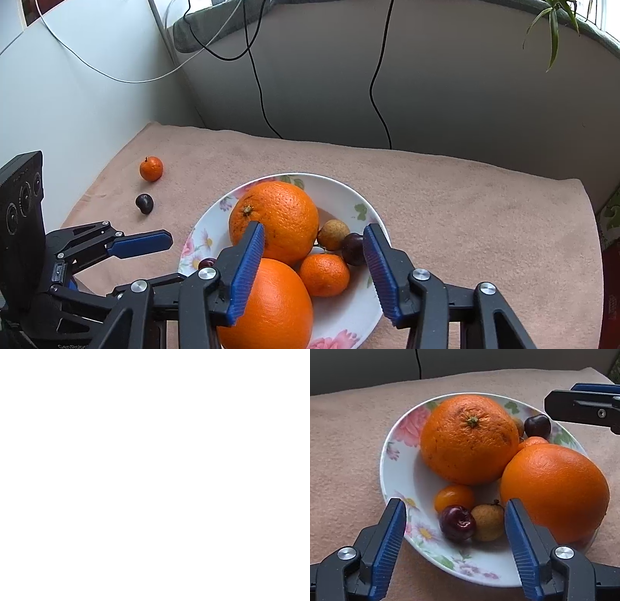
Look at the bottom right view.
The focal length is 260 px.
Input: How far is the point at (431, 403) from me, looking through this camera, in cm? Leave out the unit.
Output: 21.9
Input: How far is the point at (336, 517) from me, looking through this camera, in cm? Leave out the unit.
Output: 16.7
Input: How far is the point at (348, 452) from me, looking through this camera, in cm? Leave out the unit.
Output: 20.5
Input: How far is the point at (423, 442) from me, looking through this camera, in cm? Leave out the unit.
Output: 18.3
Input: How far is the point at (600, 455) from me, looking through this camera, in cm? Leave out the unit.
Output: 27.1
Input: How far is the point at (514, 474) from me, looking through this camera, in cm? Leave out the unit.
Output: 15.7
